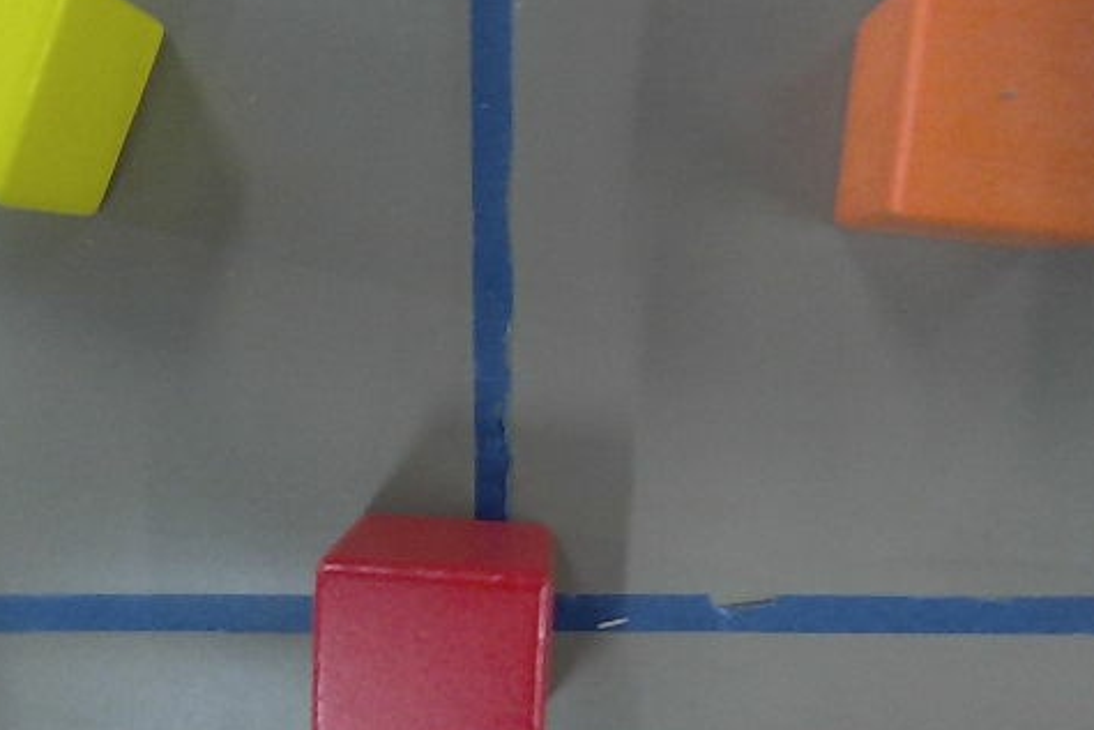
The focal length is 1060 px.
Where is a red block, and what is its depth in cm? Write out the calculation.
Location: (434, 609)
Opposite edges: (314, 646), (547, 661)
Size in pixels = √((547 - 314)² + (661 - 646)²) = 233 px
Physical size ≈ 4.8 cm
Depth = focal length · physical size / size in pixels = 1060 · 4.8 / 233 = 21.8 cm
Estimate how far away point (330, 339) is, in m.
0.262
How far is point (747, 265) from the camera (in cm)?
25.7
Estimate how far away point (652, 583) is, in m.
0.268
